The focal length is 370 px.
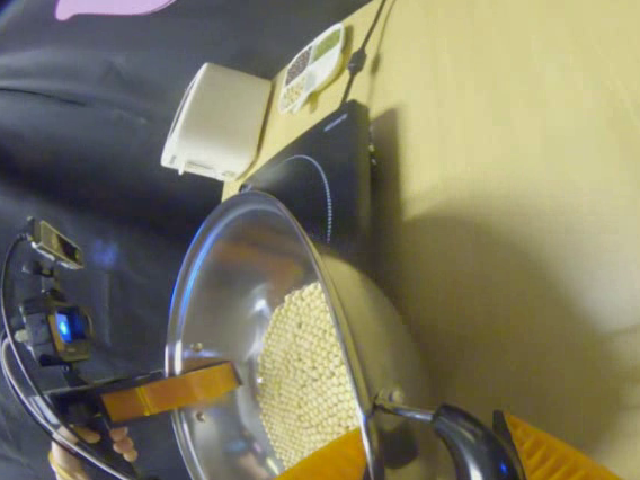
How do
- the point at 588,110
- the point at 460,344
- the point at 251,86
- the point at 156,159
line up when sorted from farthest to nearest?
the point at 156,159 > the point at 251,86 > the point at 460,344 > the point at 588,110

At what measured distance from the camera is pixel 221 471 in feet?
0.883

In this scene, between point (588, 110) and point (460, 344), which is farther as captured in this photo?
point (460, 344)

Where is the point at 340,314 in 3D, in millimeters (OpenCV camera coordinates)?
(7, 30, 126)

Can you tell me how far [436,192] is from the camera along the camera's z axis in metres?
0.289

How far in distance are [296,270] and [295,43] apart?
549mm

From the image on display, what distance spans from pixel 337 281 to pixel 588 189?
0.556 ft

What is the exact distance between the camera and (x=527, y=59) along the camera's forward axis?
23.0 cm

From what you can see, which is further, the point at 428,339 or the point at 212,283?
the point at 212,283

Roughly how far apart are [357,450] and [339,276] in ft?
0.253

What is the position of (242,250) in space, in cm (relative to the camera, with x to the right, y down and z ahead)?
(-6.5, 0.9, 29.7)

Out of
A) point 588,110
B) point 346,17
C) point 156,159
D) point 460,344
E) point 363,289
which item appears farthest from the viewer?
point 156,159

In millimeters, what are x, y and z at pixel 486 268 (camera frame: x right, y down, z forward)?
(117, 23, 235)

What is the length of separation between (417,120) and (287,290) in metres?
0.216

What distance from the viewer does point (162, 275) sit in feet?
2.853

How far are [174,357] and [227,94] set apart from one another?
518 mm

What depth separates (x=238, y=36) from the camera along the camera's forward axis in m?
0.568

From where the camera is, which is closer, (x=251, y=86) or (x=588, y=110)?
(x=588, y=110)

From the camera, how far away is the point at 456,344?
0.245m

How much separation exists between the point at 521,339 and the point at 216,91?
2.143ft

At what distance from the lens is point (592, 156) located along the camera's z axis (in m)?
0.176

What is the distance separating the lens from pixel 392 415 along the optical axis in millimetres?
108

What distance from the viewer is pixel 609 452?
129 millimetres
